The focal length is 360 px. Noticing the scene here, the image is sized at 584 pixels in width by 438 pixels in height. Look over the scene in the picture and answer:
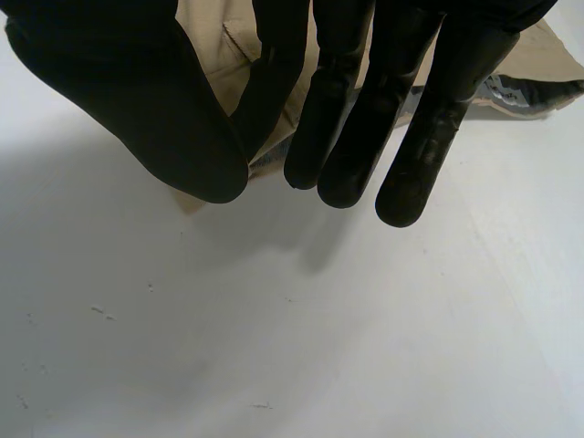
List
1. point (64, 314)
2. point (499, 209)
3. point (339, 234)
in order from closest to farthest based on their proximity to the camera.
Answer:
point (64, 314) → point (339, 234) → point (499, 209)

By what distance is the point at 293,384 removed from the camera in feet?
0.472

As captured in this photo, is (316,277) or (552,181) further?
(552,181)

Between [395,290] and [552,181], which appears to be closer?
[395,290]

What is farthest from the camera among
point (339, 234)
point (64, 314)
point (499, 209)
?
point (499, 209)

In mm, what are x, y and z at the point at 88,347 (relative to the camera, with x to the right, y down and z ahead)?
(-69, 45, 122)

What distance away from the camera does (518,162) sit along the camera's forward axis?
263 mm

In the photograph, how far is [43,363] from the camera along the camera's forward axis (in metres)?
0.116

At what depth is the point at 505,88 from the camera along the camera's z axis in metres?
0.269

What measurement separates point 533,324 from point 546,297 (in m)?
0.026

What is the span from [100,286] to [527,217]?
0.262 meters

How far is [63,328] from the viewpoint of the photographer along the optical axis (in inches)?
4.78

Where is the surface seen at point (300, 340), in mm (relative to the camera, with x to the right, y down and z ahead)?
(5, 52, 151)

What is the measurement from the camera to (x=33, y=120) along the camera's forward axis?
0.137m

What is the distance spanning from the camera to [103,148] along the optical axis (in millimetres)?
144

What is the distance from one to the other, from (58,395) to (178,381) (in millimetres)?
37

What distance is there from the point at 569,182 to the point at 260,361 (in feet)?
0.981

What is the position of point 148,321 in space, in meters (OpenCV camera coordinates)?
(-0.052, 0.039, 0.131)

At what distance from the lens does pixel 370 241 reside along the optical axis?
7.07 inches

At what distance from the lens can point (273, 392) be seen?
0.140 metres

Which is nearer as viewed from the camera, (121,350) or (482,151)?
(121,350)

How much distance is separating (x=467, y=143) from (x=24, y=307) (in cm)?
25.5

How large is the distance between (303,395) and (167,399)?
0.172 feet
